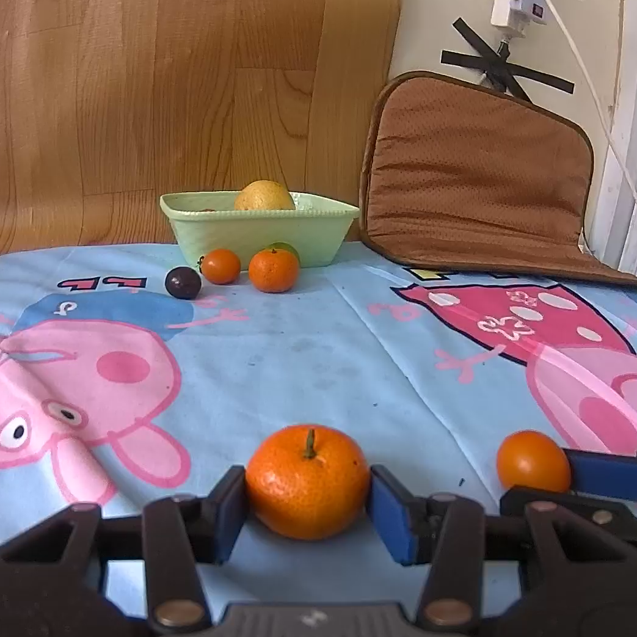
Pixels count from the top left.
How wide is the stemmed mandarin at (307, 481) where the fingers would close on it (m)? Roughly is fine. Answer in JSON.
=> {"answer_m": 0.04}
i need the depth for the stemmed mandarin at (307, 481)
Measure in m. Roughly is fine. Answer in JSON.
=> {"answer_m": 0.13}
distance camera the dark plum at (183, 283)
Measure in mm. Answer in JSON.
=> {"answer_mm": 304}
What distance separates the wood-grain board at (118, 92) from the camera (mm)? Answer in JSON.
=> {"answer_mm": 391}
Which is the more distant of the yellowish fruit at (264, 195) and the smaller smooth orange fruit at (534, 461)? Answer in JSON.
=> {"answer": "yellowish fruit"}
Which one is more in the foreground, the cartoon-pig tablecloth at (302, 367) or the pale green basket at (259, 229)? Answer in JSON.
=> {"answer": "cartoon-pig tablecloth"}
